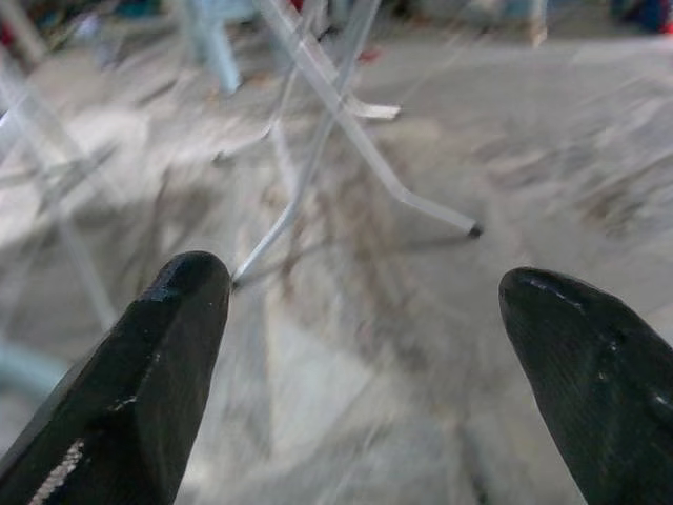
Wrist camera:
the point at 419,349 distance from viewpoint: 85.5 cm
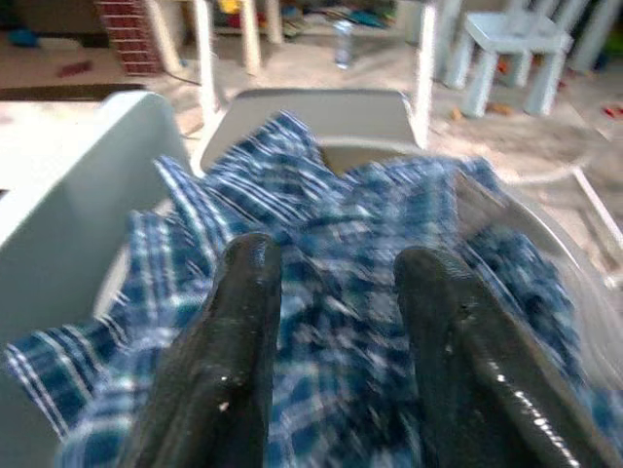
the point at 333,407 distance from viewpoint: 14.5 cm
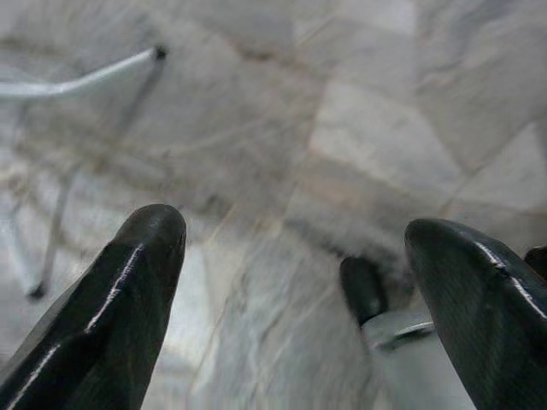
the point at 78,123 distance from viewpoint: 81.5 cm
